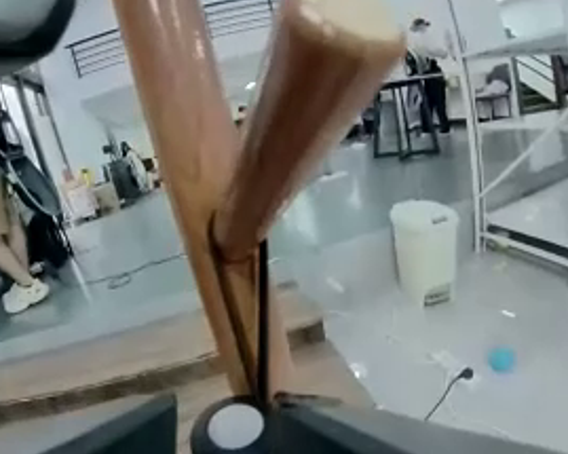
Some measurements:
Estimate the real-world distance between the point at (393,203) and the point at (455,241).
Best guess: 64 cm.
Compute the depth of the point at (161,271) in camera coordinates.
Looks like 161 cm.
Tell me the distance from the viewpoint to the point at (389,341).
I'd estimate 121 cm.
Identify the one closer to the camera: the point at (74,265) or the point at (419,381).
The point at (419,381) sits closer.
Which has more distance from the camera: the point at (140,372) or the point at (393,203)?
The point at (393,203) is more distant.
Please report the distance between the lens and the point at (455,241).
125 cm from the camera.
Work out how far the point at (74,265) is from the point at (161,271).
About 96 cm apart.
